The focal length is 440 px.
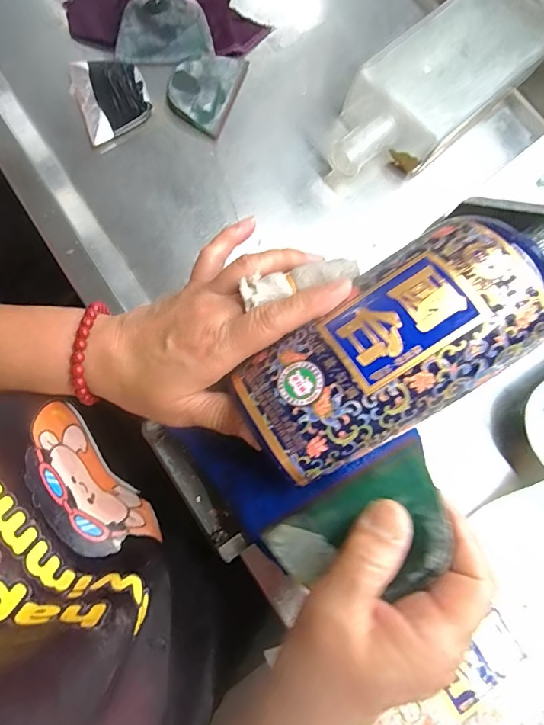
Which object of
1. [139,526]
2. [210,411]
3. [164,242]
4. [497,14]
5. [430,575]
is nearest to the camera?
[430,575]

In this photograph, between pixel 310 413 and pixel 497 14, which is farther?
pixel 497 14

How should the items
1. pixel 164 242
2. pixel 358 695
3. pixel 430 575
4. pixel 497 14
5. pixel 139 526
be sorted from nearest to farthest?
pixel 358 695 → pixel 430 575 → pixel 139 526 → pixel 164 242 → pixel 497 14

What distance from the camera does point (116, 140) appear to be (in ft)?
1.17

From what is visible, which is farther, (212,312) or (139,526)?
(139,526)

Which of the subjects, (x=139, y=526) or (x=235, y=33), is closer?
(x=139, y=526)

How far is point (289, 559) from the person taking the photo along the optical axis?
24.7 centimetres

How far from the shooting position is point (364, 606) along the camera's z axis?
0.21 m

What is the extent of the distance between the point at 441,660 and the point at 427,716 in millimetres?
152

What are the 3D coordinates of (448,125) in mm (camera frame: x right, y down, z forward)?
(137, -188, 362)

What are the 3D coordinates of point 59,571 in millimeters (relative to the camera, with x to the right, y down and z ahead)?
(-104, 101, 207)

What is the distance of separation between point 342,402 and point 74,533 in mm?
163

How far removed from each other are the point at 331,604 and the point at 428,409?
0.336ft

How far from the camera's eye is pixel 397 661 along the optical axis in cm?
19.9

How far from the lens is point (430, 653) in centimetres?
19.9

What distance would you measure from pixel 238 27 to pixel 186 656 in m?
0.49

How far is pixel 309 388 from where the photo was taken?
0.22 metres

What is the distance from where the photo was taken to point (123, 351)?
0.25m

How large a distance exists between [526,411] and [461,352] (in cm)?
15.6

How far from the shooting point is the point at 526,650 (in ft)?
1.06

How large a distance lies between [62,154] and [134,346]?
0.710ft

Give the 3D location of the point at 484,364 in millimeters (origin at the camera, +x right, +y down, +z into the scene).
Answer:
(101, 0, 228)

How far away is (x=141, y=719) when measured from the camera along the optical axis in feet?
0.64
